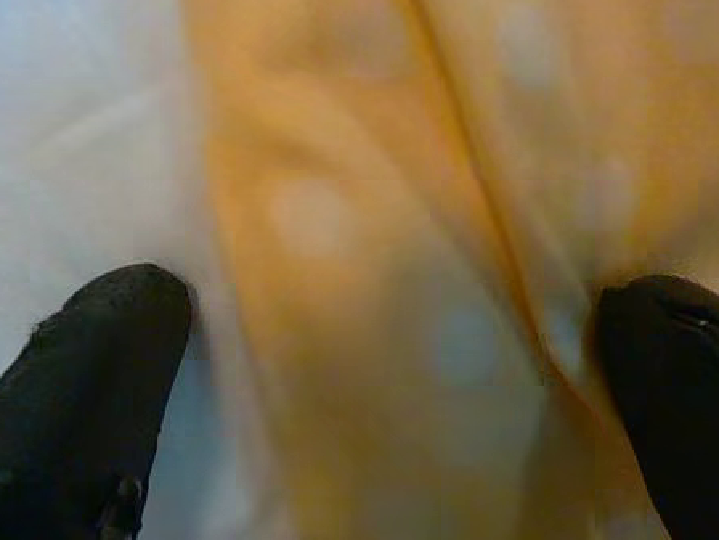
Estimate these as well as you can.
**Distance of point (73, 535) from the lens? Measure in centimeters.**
6.3 cm

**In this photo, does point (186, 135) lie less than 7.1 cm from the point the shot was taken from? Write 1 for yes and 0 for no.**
0

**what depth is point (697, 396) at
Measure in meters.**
0.078 m

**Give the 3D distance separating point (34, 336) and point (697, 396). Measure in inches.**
3.1 in

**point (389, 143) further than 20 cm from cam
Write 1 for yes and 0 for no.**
0

